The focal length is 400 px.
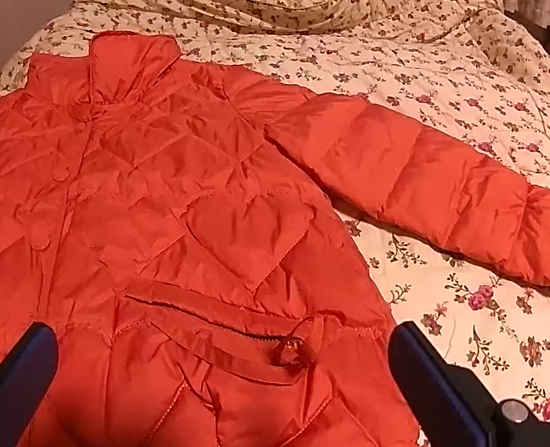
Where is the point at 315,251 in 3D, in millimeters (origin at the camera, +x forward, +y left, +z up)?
(319, -32, -23)

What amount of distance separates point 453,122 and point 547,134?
0.17 metres

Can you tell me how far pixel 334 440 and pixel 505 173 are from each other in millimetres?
335

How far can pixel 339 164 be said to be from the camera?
397 millimetres

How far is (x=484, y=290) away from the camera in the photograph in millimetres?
313

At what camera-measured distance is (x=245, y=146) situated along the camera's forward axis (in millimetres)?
401

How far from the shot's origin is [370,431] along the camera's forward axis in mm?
216

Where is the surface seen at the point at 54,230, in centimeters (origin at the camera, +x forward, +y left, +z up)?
(29.5, 18.3, -0.6)

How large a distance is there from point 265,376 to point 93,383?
0.343 feet

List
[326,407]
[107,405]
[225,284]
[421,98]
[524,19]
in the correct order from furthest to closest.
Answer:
[524,19], [421,98], [225,284], [326,407], [107,405]

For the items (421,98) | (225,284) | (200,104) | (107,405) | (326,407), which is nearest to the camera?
(107,405)

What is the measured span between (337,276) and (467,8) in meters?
1.09

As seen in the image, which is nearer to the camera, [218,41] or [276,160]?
[276,160]

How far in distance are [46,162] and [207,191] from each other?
178 mm

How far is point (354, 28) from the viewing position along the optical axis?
1.04 metres

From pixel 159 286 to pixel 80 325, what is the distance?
68 millimetres

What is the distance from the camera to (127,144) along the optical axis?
1.289 ft

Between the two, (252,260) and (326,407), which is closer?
(326,407)

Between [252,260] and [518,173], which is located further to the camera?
[518,173]

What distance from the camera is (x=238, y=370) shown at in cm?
22.5

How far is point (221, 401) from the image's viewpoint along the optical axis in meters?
0.21

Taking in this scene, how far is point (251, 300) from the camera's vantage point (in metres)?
0.29

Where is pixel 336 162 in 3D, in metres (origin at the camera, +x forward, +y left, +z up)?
(0.399, -0.063, 0.061)
